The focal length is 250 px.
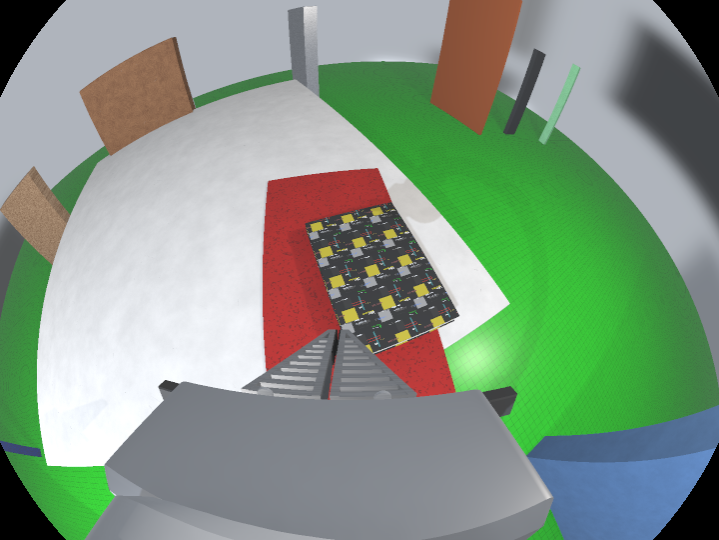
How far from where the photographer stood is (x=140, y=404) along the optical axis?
0.823 ft

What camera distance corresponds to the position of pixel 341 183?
0.510 meters

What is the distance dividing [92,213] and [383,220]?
0.961 meters

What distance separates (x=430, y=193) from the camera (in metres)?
1.484

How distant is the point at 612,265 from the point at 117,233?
288.2cm

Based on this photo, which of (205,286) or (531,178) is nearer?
(205,286)

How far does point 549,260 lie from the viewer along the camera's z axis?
4.149 ft

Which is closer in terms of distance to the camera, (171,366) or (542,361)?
(171,366)

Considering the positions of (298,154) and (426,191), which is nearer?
(298,154)

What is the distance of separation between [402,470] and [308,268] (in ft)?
1.231

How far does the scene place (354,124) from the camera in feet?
6.388

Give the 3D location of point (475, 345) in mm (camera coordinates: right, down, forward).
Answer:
(519, 336, 990)

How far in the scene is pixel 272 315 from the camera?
1.155 ft

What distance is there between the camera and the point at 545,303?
110.6cm

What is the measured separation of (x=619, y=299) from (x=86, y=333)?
2710 millimetres

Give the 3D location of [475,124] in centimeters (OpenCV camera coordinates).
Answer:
(117.2, -146.4, 201.4)

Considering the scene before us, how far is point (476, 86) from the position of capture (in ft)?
5.723
